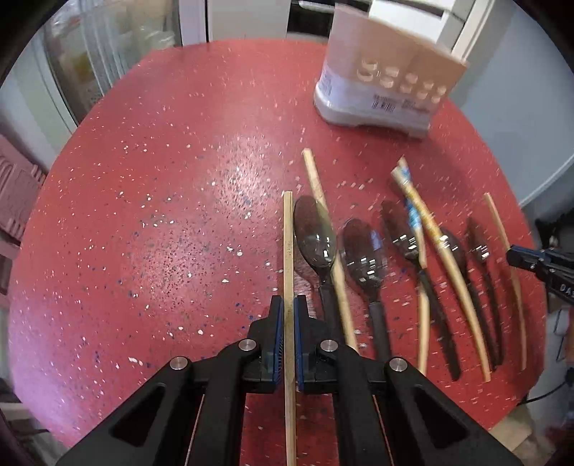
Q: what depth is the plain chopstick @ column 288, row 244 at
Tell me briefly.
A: Roughly 0.144 m.
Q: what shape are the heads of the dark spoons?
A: oval
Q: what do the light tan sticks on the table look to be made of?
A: wood or bamboo
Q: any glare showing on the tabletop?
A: yes, mostly toward the far side
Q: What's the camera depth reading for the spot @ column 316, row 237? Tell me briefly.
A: 0.144 m from the camera.
